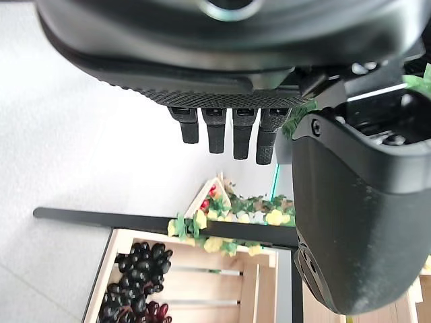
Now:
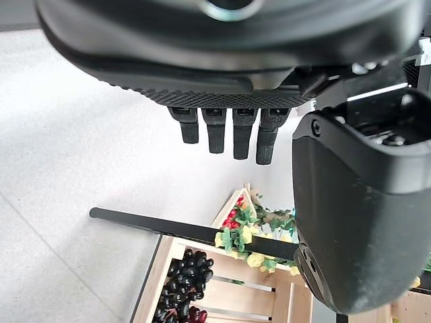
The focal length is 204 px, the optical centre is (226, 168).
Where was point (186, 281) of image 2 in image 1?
[141, 275]
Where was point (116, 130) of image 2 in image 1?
[59, 119]
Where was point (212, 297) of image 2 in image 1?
[174, 289]
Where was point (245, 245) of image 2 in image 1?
[200, 230]
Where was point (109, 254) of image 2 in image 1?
[63, 257]
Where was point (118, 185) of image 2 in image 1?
[67, 181]
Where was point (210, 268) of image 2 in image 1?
[168, 259]
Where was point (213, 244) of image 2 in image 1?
[167, 233]
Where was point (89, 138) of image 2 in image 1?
[25, 129]
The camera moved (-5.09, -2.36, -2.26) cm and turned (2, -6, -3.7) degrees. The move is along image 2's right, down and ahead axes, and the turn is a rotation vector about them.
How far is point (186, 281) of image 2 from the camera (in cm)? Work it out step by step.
Same point in image 1: (141, 275)
Lens distortion: small
Corrected for the turn = (141, 275) rotated by (-2, 6, 3.7) degrees = (157, 275)
Shift in x = 157 - 186 = -29 px
Pixels from centre = 157 - 226 = -69 px
Depth = (focal length × move right - pixels from centre × move ahead) / shift = (204 × (-5.09) - (-69) × (-2.26)) / (-29) = (-1038.36 - 155.94) / (-29) = -1194.3 / (-29) = 41.2 cm
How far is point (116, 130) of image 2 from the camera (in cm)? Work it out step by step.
Same point in image 1: (59, 119)
Lens distortion: small
Corrected for the turn = (59, 119) rotated by (-2, 6, 3.7) degrees = (96, 121)
Shift in x = 96 - 116 = -20 px
Pixels from centre = 96 - 226 = -130 px
Depth = (focal length × move right - pixels from centre × move ahead) / shift = (204 × (-5.09) - (-130) × (-2.26)) / (-20) = (-1038.36 - 293.8) / (-20) = -1332.16 / (-20) = 66.6 cm
